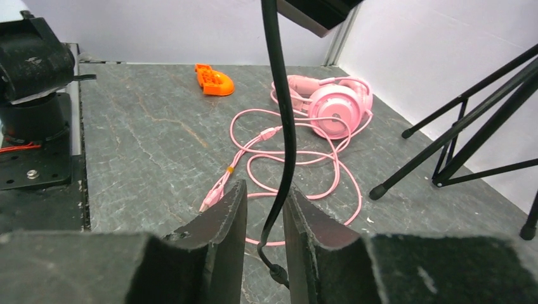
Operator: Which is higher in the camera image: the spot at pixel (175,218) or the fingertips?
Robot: the fingertips
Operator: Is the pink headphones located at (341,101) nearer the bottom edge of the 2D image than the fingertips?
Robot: no
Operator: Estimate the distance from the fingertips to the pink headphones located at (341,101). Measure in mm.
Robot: 381
